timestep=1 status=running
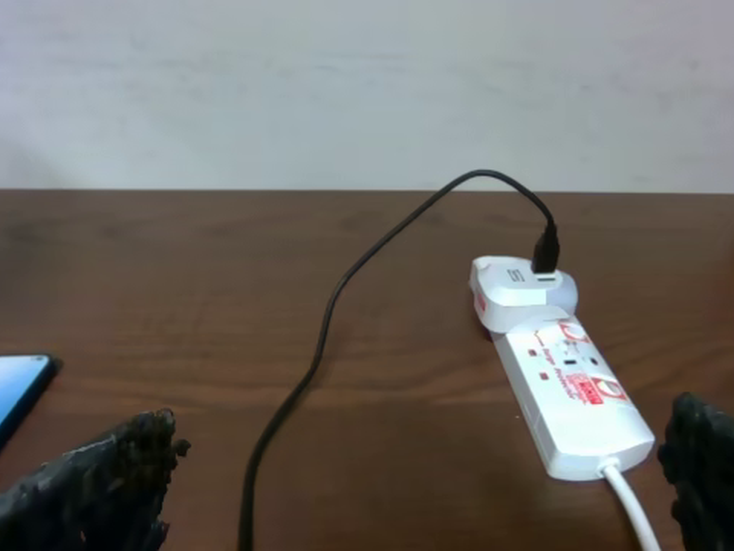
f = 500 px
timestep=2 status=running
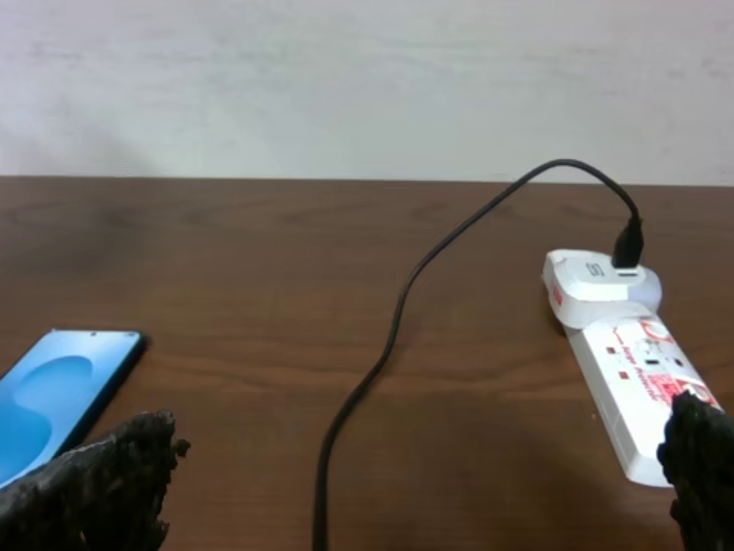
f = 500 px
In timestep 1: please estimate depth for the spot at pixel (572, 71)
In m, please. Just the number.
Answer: 0.543
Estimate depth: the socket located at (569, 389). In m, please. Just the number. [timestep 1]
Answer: 0.296
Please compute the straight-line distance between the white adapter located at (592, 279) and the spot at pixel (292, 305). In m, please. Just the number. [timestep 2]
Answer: 0.225
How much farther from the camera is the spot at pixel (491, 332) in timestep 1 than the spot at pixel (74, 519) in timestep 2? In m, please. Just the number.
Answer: 0.297
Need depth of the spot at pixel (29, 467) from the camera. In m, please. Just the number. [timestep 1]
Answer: 0.283
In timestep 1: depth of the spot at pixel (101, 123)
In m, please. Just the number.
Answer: 0.560
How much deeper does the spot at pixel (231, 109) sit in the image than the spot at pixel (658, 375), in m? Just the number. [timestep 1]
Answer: 0.217
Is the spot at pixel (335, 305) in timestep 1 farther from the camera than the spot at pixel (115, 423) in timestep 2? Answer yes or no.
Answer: yes
